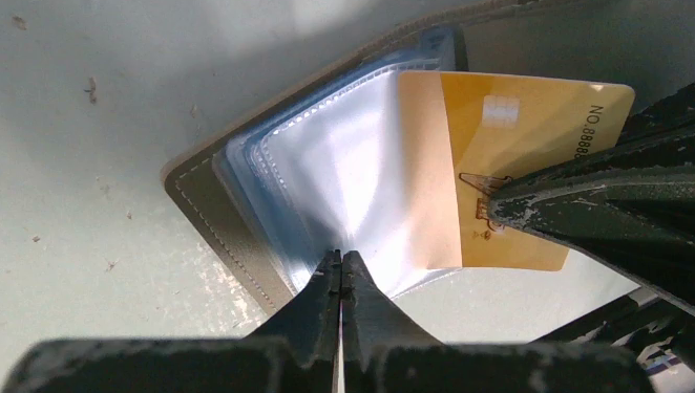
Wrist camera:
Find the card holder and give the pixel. (213, 213)
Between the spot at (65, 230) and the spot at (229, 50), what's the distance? ~0.061 metres
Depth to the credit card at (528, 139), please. 0.124 metres, roughly.
